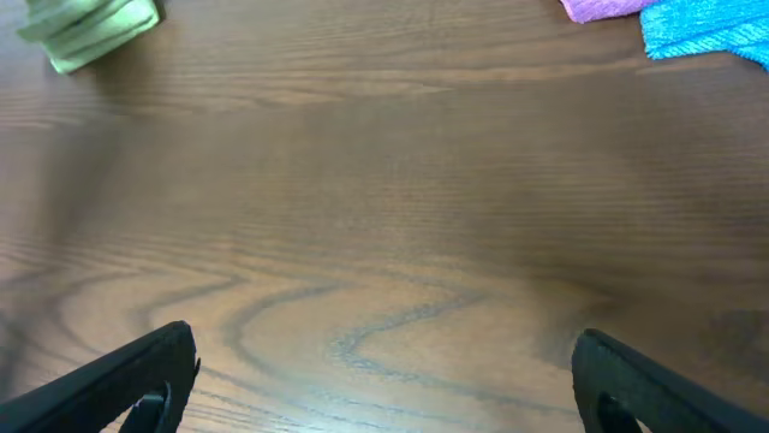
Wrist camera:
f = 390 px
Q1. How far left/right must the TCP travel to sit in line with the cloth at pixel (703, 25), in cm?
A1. Best guess: 22.9 centimeters to the right.

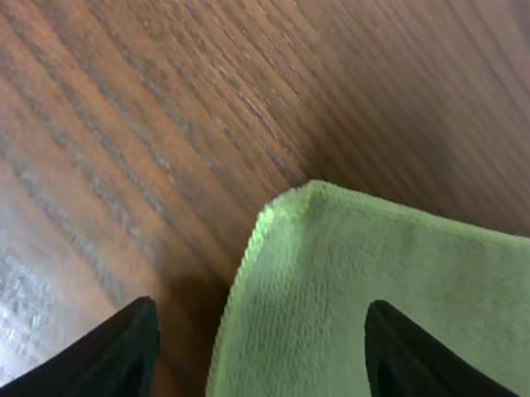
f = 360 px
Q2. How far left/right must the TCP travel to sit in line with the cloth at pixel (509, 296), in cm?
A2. Best guess: 10.3 centimeters to the right.

